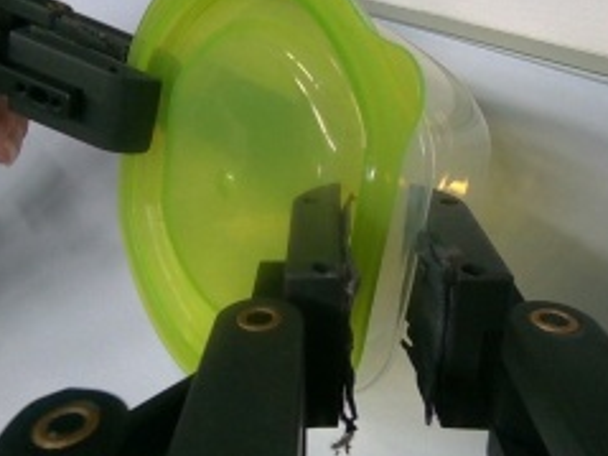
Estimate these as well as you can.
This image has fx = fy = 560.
Prompt: Is the surface at (x=586, y=47) less than 11 centimetres from the camera?
Response: No.

Prompt: Tell me how far into the scene the surface at (x=540, y=345) sits, measured from the camera.
Response: 6.5 centimetres.

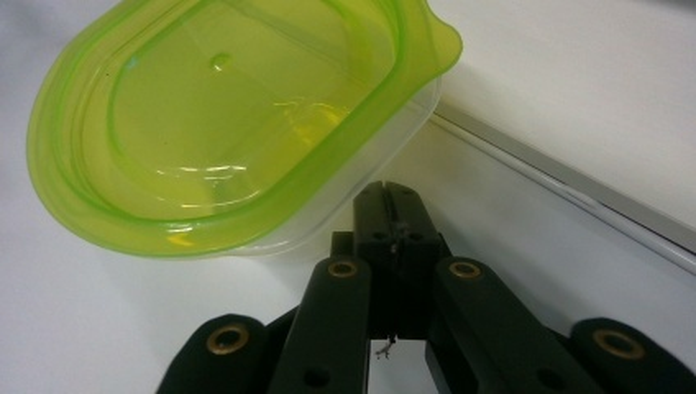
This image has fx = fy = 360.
Prompt: Is the surface at (x=86, y=368) less than 20 centimetres from the camera?
Response: Yes.

Prompt: Tell me how far into the scene the surface at (x=283, y=256) sits, measured from the camera.
Response: 11.3 centimetres.

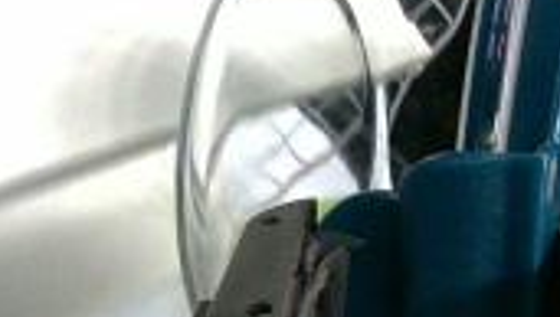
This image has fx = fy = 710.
Prompt: Is the surface at (x=528, y=302) less than 18 centimetres from the camera?
Response: Yes.

Prompt: Tell me how far into the scene the surface at (x=14, y=236) sits, measured from the camera.
Response: 36.4 centimetres.

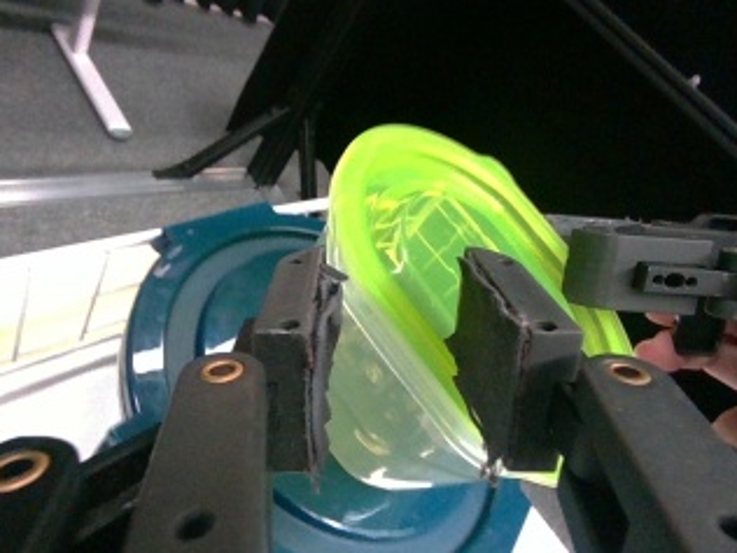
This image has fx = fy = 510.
Prompt: Is the surface at (x=176, y=348) less than 9 centimetres from the camera?
Response: No.

Prompt: Tell me how far into the scene the surface at (x=59, y=110) sits, measured from the camera.
Response: 142.2 centimetres.

